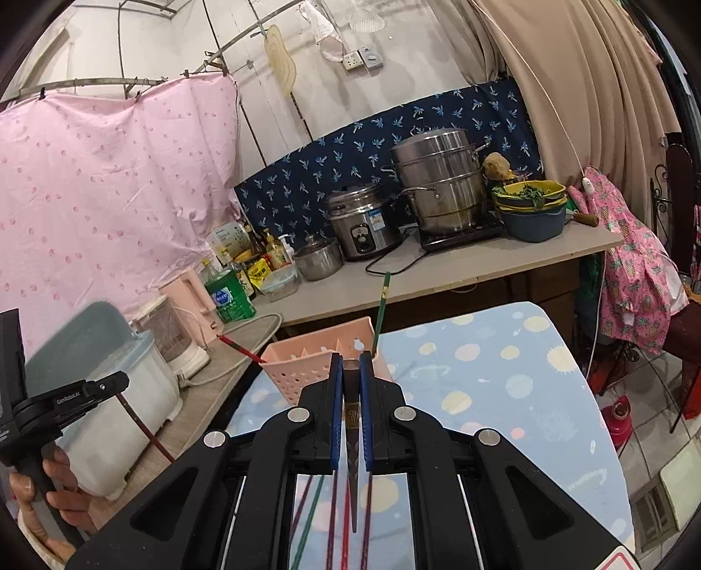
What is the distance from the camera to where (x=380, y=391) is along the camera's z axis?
8.6cm

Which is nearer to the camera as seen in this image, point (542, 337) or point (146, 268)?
point (542, 337)

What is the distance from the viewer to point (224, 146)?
1.089 m

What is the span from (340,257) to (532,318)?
728 mm

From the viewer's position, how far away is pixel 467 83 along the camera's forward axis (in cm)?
87.9

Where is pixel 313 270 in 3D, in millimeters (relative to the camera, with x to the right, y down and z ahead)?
(-142, -89, 991)

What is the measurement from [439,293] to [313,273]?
48.3cm

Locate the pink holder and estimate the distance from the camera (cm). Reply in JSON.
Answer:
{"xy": [302, 364], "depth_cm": 38.3}

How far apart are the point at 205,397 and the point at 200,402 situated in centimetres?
1.9

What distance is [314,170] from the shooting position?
1127mm

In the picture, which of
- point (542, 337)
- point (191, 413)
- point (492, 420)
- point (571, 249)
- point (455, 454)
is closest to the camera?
point (455, 454)

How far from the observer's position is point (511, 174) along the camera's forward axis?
78.0cm

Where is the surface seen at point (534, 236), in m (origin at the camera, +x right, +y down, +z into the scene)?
(0.515, -0.166, 0.632)

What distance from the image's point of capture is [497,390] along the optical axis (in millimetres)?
351

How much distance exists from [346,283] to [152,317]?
0.602m

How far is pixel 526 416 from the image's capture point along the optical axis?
28.6cm

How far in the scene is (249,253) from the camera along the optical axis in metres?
1.200

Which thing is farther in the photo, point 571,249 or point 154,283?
point 154,283
